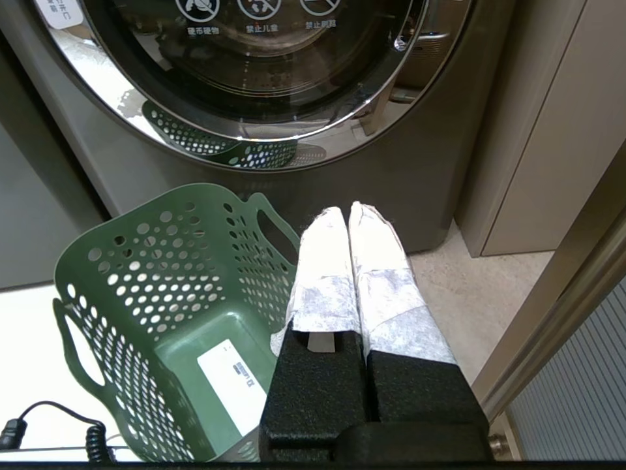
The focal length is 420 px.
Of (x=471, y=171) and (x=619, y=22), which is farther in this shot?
(x=471, y=171)

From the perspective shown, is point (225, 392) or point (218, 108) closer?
point (218, 108)

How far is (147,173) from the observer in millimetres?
675

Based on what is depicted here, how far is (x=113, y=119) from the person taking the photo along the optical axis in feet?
1.928

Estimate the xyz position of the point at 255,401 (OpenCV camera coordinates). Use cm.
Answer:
(-10.0, 28.0, 71.4)

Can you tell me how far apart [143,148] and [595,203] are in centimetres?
57.6

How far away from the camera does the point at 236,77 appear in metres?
0.552

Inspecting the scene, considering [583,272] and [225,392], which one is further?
[225,392]

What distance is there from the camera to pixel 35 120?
630 millimetres

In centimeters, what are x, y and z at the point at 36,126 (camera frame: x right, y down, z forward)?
(-42.3, -16.4, 63.6)

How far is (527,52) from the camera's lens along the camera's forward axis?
22.80 inches

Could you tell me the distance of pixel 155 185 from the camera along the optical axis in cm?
69.4

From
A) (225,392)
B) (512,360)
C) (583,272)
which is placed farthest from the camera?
(225,392)

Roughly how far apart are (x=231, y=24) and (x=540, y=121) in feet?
1.494

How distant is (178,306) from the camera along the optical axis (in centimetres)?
76.1

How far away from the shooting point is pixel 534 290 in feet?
1.517

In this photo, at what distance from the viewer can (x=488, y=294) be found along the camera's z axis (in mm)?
824

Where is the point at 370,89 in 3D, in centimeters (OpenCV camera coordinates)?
(7.5, -19.7, 57.1)

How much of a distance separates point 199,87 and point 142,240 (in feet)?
0.800

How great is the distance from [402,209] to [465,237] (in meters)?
0.205

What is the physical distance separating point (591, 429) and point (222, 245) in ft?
1.808

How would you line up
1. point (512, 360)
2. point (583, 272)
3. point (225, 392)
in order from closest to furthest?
point (583, 272), point (512, 360), point (225, 392)

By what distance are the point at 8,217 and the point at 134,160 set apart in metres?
0.286
